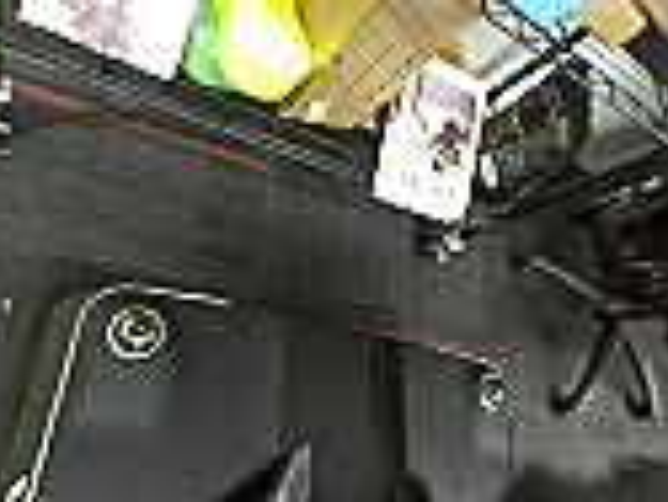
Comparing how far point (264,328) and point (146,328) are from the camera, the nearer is point (146,328).
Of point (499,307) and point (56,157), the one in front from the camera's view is point (56,157).
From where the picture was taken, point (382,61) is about 66.6 cm away.
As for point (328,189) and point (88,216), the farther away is point (328,189).
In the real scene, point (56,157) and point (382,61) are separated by 53.2 cm, point to point.
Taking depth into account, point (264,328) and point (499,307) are 85.6 cm apart.
